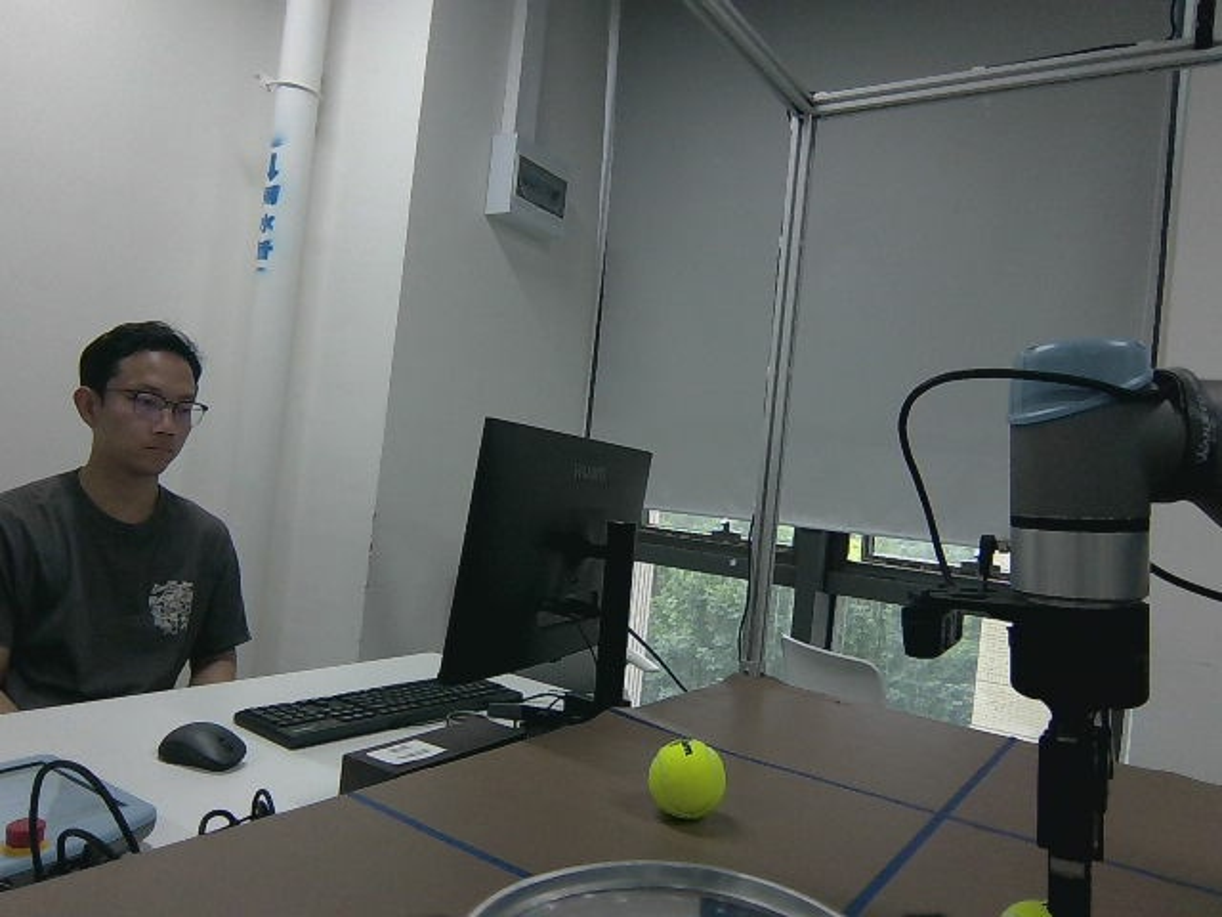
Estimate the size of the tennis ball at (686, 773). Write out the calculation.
Real size ≈ 6.4 cm
Edge pixels: (686, 740), (686, 818)
Size in pixels = 818 - 740 = 78 px
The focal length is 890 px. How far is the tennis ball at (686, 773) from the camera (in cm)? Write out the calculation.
Depth = focal length × real size / size in pixels = 890 × 6.4 / 78 = 73.0 cm
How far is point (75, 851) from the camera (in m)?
0.681
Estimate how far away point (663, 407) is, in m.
2.979
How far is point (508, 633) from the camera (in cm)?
111.4
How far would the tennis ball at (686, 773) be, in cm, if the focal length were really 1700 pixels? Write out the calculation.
Depth = focal length × real size / size in pixels = 1700 × 6.4 / 78 = 139.5 cm
